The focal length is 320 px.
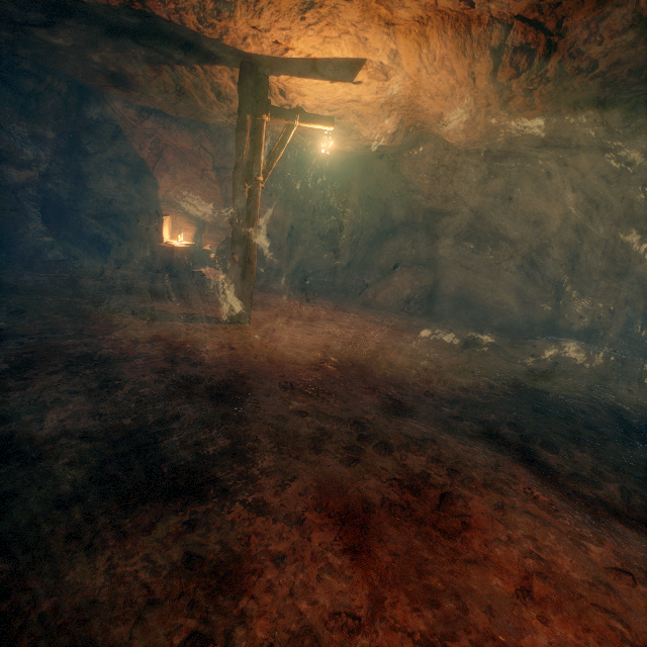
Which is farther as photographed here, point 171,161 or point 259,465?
point 171,161

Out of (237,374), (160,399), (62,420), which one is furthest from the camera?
(237,374)

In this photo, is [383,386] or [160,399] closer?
[160,399]

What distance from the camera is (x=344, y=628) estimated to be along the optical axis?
195 centimetres

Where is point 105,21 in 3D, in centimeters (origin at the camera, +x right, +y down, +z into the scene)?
(-357, -494, 530)

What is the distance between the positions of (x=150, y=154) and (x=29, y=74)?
4.27 m

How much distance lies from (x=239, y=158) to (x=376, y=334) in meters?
4.60

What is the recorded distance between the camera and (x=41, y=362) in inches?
170

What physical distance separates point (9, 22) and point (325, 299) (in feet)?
26.9

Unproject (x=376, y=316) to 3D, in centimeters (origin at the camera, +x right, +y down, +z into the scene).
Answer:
(148, -18, 905)

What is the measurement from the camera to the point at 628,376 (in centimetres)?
725

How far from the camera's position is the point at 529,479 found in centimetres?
333

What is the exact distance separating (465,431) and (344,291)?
814cm

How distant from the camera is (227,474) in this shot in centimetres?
296

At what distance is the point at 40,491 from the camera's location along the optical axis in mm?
2547

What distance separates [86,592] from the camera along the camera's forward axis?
197 cm

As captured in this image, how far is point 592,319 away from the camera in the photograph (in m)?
10.0

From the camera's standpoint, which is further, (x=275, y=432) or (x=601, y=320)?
(x=601, y=320)

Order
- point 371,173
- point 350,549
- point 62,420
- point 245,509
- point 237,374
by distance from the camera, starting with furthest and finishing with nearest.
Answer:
1. point 371,173
2. point 237,374
3. point 62,420
4. point 245,509
5. point 350,549

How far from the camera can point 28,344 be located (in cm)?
464

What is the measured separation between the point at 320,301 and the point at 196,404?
627 cm

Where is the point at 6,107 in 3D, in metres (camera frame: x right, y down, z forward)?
(-8.55, -5.82, 8.73)

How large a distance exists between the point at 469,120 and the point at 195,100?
5.96 m
